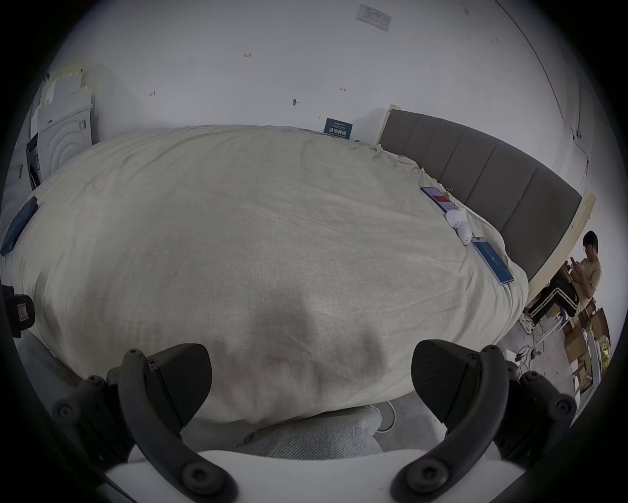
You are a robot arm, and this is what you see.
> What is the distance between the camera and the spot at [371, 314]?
17.1 cm
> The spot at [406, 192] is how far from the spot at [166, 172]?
57.0 cm
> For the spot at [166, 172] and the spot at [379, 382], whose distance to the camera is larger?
The spot at [166, 172]
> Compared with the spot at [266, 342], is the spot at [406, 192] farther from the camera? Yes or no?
Yes
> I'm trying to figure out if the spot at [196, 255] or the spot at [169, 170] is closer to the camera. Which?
The spot at [196, 255]
